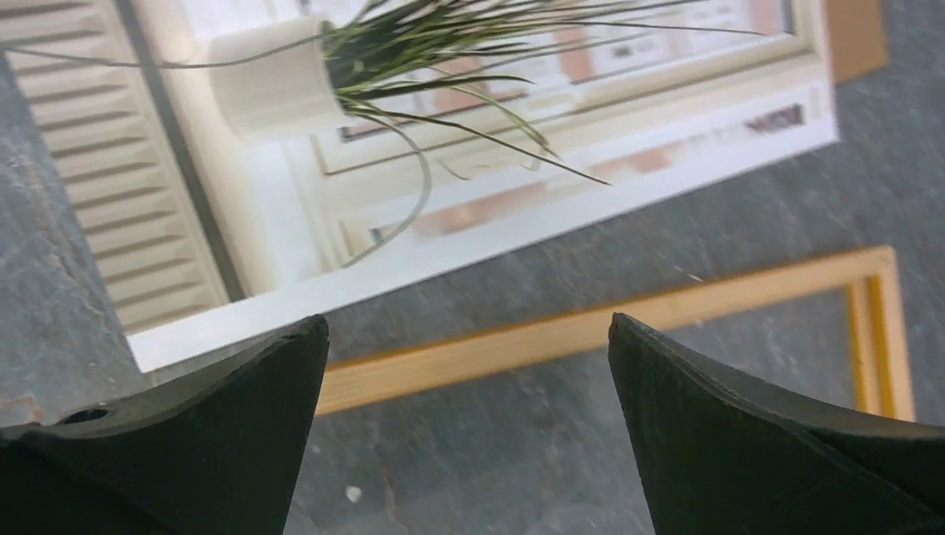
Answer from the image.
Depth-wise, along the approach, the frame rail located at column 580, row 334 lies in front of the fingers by 1.7 inches.
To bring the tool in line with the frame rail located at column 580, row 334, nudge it right.
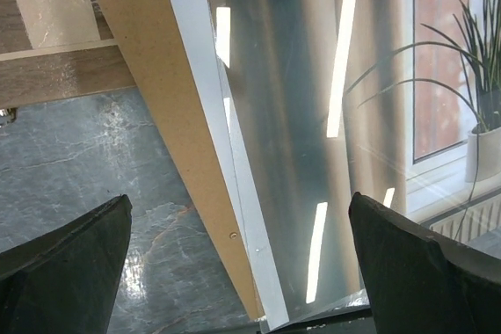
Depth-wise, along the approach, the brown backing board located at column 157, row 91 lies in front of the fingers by 2.7 inches.
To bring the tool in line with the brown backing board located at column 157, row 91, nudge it left.
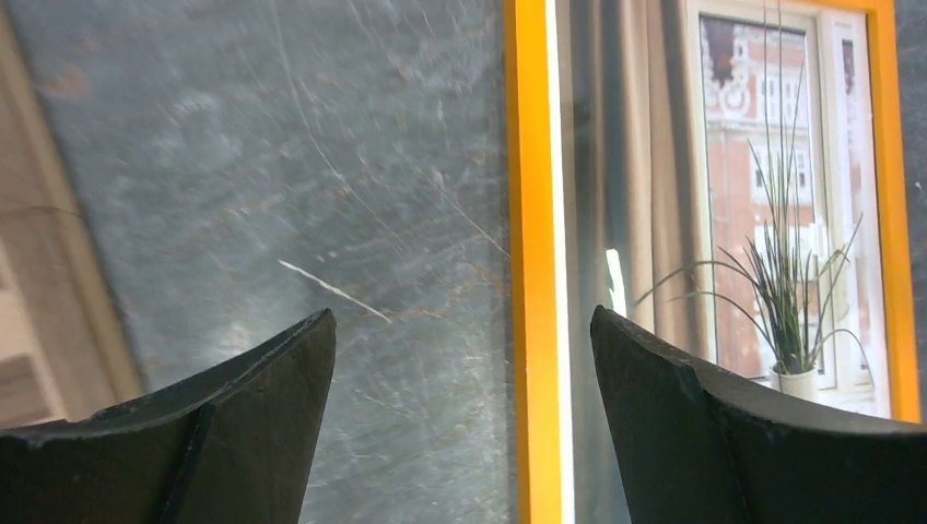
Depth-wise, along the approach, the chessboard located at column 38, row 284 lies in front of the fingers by 1.7 inches.
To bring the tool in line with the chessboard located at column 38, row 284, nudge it left.
